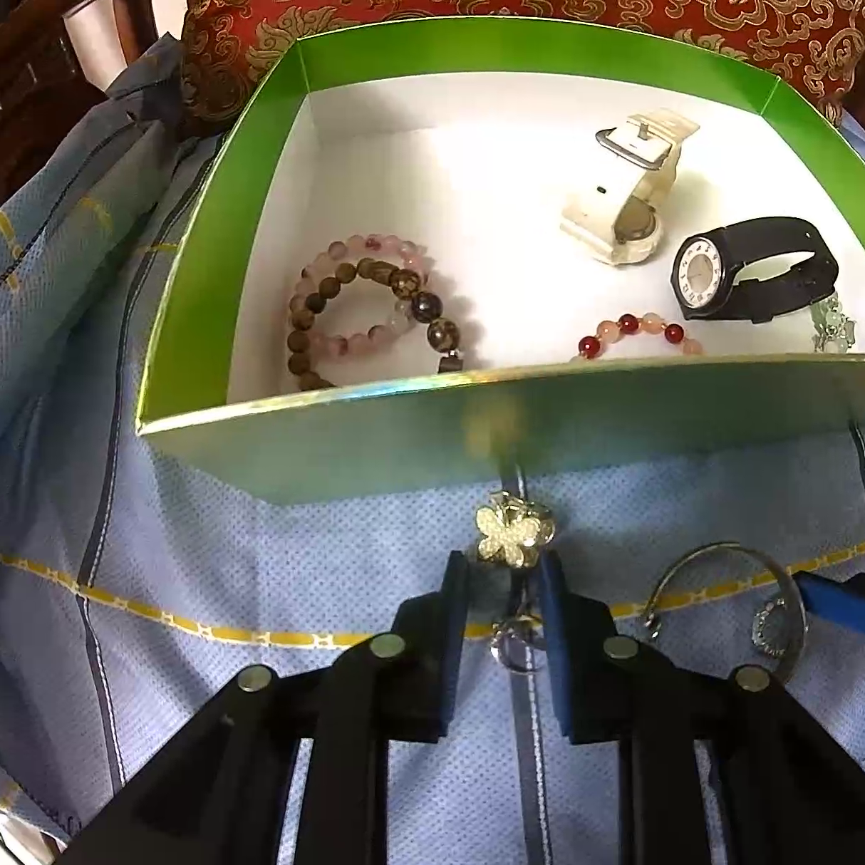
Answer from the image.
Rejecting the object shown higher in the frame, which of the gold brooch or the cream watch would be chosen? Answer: The gold brooch.
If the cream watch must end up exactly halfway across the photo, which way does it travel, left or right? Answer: Left.
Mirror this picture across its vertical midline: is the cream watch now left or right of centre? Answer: Left.
